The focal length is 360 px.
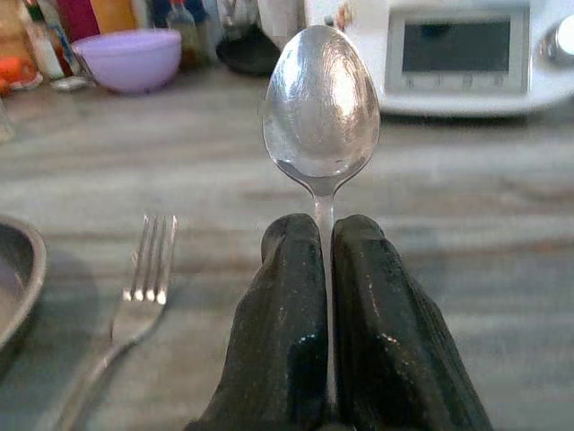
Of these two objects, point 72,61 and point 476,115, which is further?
point 72,61

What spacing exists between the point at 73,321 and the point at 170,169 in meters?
0.15

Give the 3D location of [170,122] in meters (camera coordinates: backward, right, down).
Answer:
(-0.372, -0.120, -0.089)

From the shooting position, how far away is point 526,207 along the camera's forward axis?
0.22 m

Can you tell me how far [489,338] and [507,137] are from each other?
21.7 centimetres

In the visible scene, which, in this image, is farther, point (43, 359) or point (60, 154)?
point (60, 154)

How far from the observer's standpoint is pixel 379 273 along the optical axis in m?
0.07

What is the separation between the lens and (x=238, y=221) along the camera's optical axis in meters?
0.22

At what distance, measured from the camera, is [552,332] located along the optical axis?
149 millimetres

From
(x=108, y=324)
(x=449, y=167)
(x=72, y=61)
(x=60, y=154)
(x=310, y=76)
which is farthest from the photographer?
(x=72, y=61)

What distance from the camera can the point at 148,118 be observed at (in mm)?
389

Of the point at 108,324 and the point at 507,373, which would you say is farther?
the point at 108,324

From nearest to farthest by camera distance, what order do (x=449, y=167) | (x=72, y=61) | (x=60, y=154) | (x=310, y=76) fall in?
1. (x=310, y=76)
2. (x=449, y=167)
3. (x=60, y=154)
4. (x=72, y=61)

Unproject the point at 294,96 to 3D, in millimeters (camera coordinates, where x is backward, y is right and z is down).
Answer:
(-128, 2, -40)

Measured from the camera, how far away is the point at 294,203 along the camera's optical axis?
0.24 m

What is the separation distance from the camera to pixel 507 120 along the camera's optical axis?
0.33m

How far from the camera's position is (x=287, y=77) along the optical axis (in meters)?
0.13

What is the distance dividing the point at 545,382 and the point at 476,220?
100 mm

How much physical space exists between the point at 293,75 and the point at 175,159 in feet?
0.65

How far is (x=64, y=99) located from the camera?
46.9cm

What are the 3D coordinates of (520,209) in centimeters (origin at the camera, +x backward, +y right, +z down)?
(-22.0, 14.1, 0.0)

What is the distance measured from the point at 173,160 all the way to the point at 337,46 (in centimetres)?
20.6

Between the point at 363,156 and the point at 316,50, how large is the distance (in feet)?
0.14
